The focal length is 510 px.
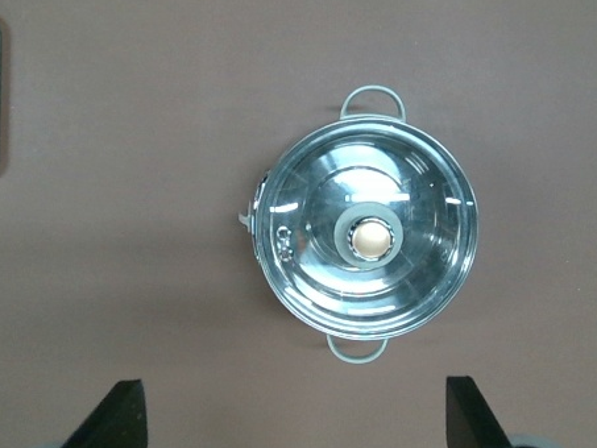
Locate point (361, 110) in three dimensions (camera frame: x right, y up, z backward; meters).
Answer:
(0.083, 0.149, -0.655)

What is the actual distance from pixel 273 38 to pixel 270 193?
0.681 feet

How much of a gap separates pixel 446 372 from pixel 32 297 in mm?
571

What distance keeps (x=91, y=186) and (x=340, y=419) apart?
0.462 metres

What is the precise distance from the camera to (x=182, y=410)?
2.372 feet

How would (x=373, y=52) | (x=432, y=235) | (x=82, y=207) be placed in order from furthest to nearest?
(x=82, y=207), (x=373, y=52), (x=432, y=235)

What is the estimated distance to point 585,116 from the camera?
64.3 cm

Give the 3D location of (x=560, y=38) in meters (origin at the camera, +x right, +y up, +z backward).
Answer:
(0.341, 0.241, -0.630)

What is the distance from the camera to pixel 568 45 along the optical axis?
24.84 inches

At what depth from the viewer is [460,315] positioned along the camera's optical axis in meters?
0.687

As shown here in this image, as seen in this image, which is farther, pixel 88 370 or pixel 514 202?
pixel 88 370

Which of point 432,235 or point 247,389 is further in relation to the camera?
point 247,389

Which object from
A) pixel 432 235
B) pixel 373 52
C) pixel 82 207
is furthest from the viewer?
pixel 82 207

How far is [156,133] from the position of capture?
673 mm

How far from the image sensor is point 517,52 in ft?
2.086

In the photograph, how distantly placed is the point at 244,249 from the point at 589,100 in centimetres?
49.8

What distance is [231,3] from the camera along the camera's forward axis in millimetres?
645

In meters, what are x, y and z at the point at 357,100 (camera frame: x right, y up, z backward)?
(0.077, 0.161, -0.654)

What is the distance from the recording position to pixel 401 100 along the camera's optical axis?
65.1 centimetres

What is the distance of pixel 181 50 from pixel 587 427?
0.755m

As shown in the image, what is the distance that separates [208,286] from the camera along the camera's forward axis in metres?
0.698

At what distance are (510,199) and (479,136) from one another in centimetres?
9.5

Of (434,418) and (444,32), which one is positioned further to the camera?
(434,418)
